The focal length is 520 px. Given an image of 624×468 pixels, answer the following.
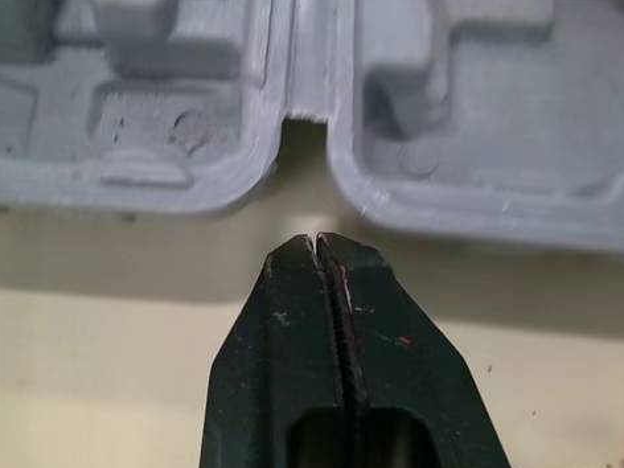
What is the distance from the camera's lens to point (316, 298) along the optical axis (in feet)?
0.242

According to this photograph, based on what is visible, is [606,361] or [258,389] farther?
[606,361]

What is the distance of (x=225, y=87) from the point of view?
105 millimetres

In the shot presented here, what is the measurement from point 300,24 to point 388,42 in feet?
0.055

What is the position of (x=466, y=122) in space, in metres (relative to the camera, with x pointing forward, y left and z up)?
(0.108, -0.032, 0.023)

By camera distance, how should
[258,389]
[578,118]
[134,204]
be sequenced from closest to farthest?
[258,389], [134,204], [578,118]

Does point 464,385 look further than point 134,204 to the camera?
No

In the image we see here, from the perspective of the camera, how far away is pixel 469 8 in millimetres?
108

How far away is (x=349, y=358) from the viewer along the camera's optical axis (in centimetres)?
6.4

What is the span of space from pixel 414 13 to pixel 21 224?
0.286ft

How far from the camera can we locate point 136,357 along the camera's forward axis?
0.097m

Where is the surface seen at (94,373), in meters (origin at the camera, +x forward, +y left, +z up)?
(0.096, 0.041, -0.027)

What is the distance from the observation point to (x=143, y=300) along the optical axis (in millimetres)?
98

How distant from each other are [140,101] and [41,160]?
0.075ft

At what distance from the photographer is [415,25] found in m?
0.097

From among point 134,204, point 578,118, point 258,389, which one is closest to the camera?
point 258,389

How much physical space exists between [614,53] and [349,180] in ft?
0.243

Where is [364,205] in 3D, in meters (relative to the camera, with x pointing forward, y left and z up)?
(0.086, -0.008, 0.005)

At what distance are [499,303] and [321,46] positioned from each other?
60 mm

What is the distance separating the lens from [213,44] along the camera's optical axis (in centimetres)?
10.4

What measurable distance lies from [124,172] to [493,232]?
0.064 metres

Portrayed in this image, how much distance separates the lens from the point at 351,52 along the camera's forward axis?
9.4 cm

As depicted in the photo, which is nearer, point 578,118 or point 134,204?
point 134,204
